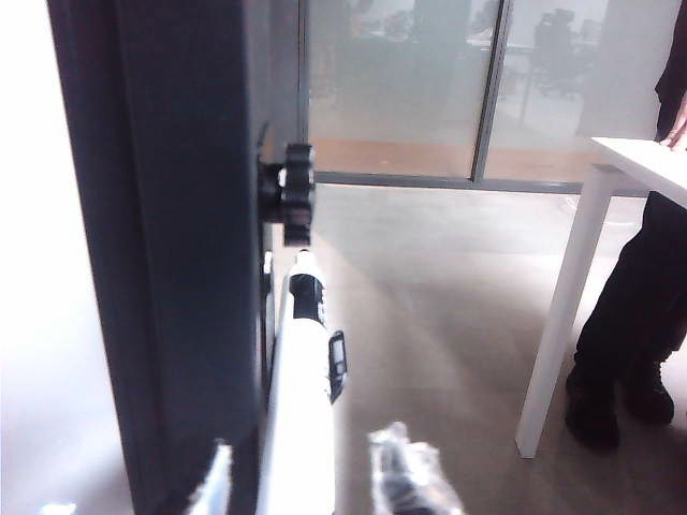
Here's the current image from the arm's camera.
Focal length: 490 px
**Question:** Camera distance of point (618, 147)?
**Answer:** Somewhere near 2.6 feet.

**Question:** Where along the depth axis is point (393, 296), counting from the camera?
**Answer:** I'd say 5.3 feet.

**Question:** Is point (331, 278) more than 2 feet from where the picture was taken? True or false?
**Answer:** true

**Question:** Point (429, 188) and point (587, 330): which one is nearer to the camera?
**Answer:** That would be point (587, 330).

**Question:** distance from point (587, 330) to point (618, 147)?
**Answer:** About 1.9 feet, straight-line.

